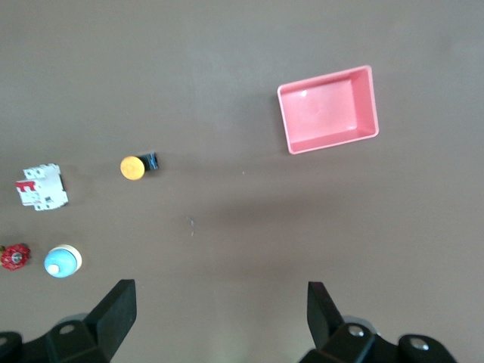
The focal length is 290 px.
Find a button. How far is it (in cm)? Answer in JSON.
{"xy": [132, 165], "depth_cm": 47.4}
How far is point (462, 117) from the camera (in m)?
0.52
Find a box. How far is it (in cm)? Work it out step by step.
Pixel: (328, 108)
Edges: (283, 121), (374, 100)
Span in the image = √((374 - 283)² + (121 - 100)²) = 93 px
Real span ≈ 15.2 cm
Distance from the camera = focal length × real span / span in the image = 290 × 15.2 / 93 = 47.4 cm
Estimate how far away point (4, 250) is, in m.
0.58
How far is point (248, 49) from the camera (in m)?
0.50
